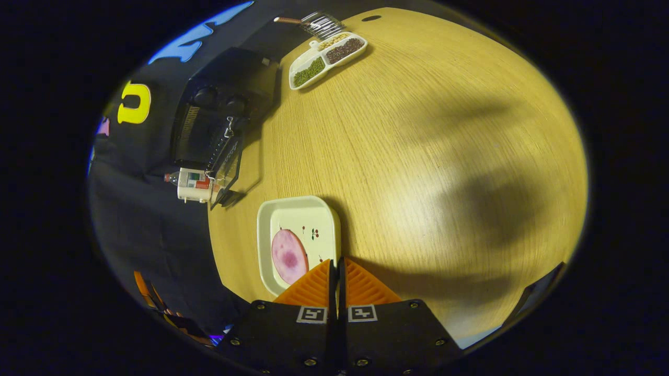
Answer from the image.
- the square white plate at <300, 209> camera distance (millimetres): 189
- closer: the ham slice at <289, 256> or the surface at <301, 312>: surface at <301, 312>
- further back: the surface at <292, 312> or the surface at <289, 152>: surface at <289, 152>
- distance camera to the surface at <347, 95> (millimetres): 169
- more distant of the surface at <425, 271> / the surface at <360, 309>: surface at <425, 271>
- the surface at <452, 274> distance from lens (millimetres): 89
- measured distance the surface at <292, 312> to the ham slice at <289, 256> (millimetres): 135
